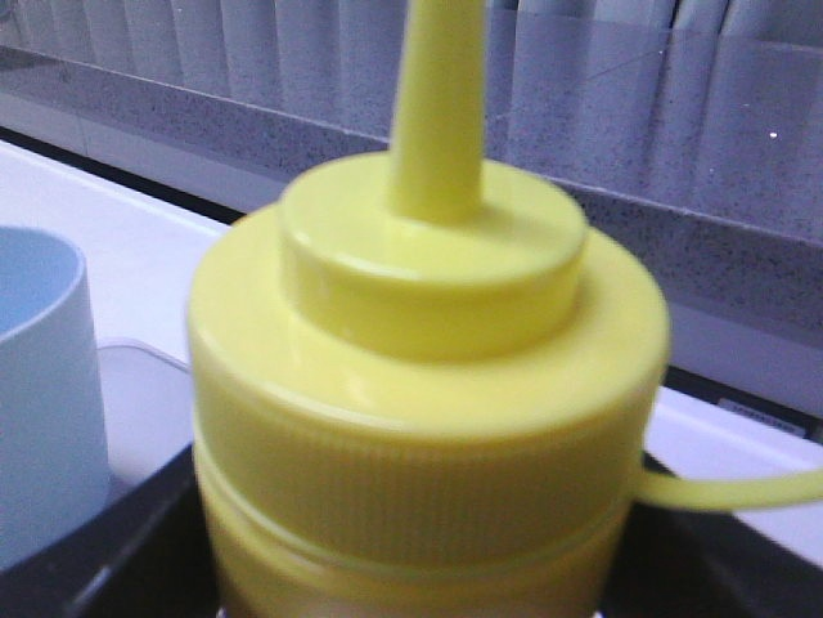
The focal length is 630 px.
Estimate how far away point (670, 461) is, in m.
0.287
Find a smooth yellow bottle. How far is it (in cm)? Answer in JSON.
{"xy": [430, 354], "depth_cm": 6.4}
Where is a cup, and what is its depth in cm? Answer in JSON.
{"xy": [53, 431], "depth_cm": 17.0}
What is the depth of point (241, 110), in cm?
42.2
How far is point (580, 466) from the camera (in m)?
0.063
